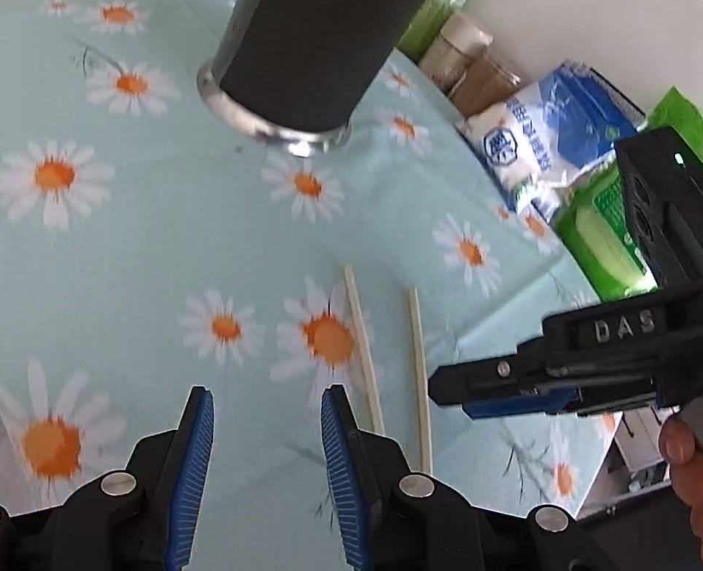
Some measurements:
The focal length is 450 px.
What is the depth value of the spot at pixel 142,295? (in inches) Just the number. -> 7
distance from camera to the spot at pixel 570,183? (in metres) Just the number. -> 0.42
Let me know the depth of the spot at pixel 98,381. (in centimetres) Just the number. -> 15
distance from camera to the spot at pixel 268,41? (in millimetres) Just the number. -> 236
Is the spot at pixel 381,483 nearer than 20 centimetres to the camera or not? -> yes
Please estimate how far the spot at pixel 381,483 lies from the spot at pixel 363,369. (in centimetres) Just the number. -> 14
